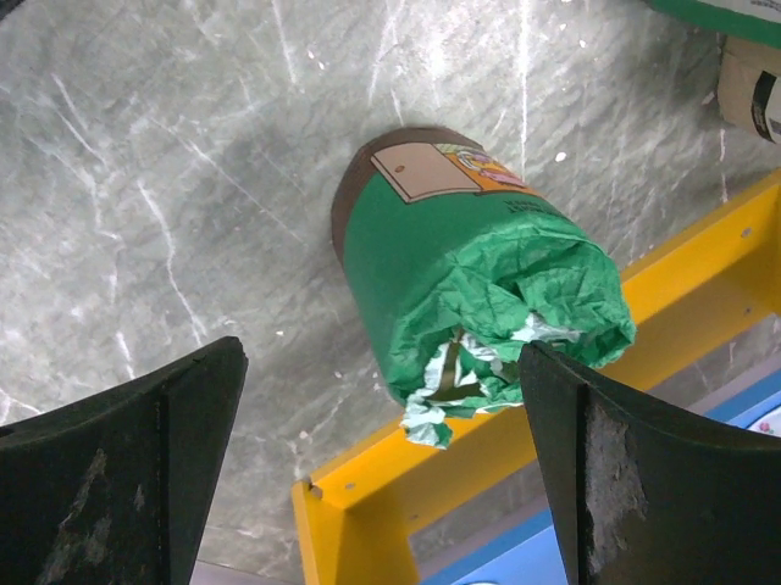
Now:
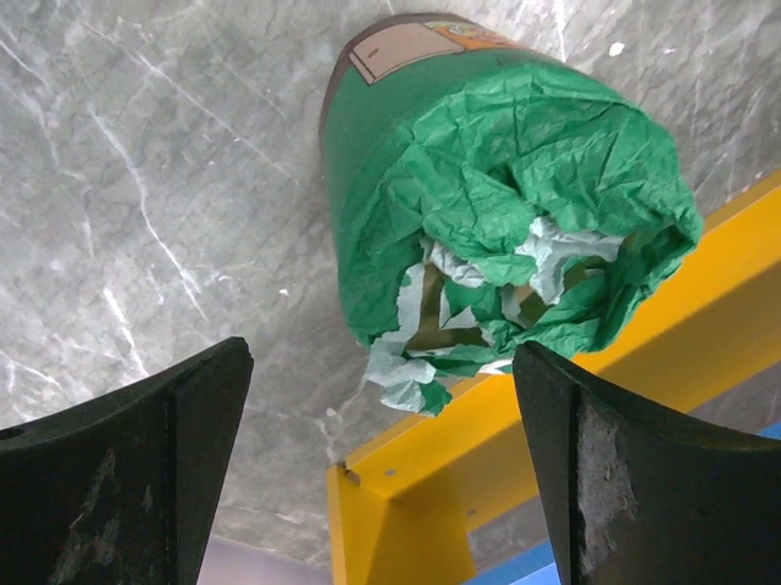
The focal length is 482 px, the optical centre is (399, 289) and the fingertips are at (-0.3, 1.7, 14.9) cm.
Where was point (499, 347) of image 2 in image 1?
[492, 397]
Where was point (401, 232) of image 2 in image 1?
[443, 325]
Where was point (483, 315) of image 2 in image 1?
[480, 372]
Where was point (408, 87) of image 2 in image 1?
[443, 216]
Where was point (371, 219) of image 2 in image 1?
[420, 313]
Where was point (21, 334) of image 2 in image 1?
[25, 373]
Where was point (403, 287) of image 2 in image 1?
[434, 358]
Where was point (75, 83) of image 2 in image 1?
[130, 163]
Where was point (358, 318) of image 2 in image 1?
[397, 379]
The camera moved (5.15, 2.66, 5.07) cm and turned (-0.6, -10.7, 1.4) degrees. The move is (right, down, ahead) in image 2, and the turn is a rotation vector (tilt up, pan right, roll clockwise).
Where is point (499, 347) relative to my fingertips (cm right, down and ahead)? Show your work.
Same point in image 1: (492, 397)
Lens distortion: small
Without the rotation = (492, 397) rotated by (0.6, 10.7, -1.4) degrees = (592, 394)
Shift in x = 592 - 499 = 93 px
Pixels from centre = 592 - 399 = 193 px
Depth = (focal length * move right - pixels from centre * move ahead) / shift = (482 * 5.15 - 193 * 5.07) / 93 = (2482.3 - 978.51) / 93 = 1503.79 / 93 = 16.2 cm
Right of the camera = (x - centre x) * depth / focal length = (499 - 399) * 16.2 / 482 = 3.4 cm
Down from the camera = (y - centre y) * depth / focal length = (347 - 289) * 16.2 / 482 = 1.9 cm
Offset = (right, down, depth) - fingertips = (3.4, 1.9, 16.2) - (-0.3, 1.7, 14.9) = (3.7, 0.2, 1.3) cm
Would the fingertips close on that exact spot? maybe
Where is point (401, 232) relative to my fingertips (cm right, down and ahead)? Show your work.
Same point in image 1: (443, 325)
Lens distortion: small
Without the rotation = (443, 325) rotated by (0.6, 10.7, -1.4) degrees = (537, 319)
Shift in x = 537 - 401 = 136 px
Pixels from centre = 537 - 399 = 138 px
Depth = (focal length * move right - pixels from centre * move ahead) / shift = (482 * 5.15 - 138 * 5.07) / 136 = (2482.3 - 699.66) / 136 = 1782.64 / 136 = 13.1 cm
Right of the camera = (x - centre x) * depth / focal length = (401 - 399) * 13.1 / 482 = 0.1 cm
Down from the camera = (y - centre y) * depth / focal length = (232 - 289) * 13.1 / 482 = -1.5 cm
Offset = (right, down, depth) - fingertips = (0.1, -1.5, 13.1) - (-0.3, 1.7, 14.9) = (0.4, -3.2, -1.8) cm
Would the fingertips close on that exact spot? no
